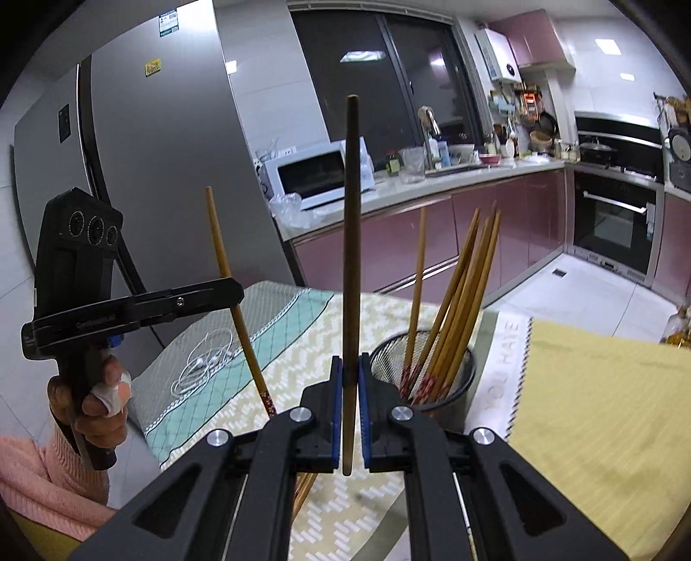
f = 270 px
Straight-line distance, the surface at (330, 357) to the surface at (299, 332)?
102 millimeters
What is the distance between the camera and the surface at (389, 212)?
985 millimeters
From the camera, how far is the surface at (299, 332)?
461 millimeters
Estimate the extra distance from the camera to the surface at (291, 176) compared with the surface at (240, 133).
382 millimeters
